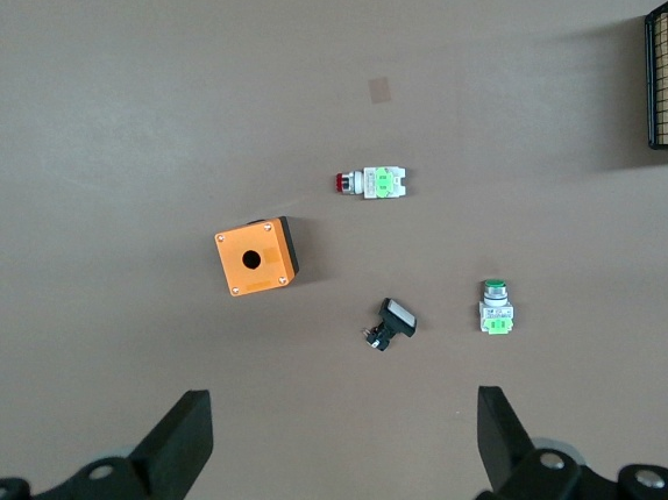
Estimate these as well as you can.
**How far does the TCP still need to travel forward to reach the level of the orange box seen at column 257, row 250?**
Approximately 35.4 centimeters.

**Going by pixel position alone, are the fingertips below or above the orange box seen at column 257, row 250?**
The fingertips appear below the orange box seen at column 257, row 250 in the image.

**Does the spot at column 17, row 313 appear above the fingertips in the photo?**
Yes.

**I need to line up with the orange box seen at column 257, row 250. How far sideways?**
For the orange box seen at column 257, row 250: 12.6 centimeters to the left.

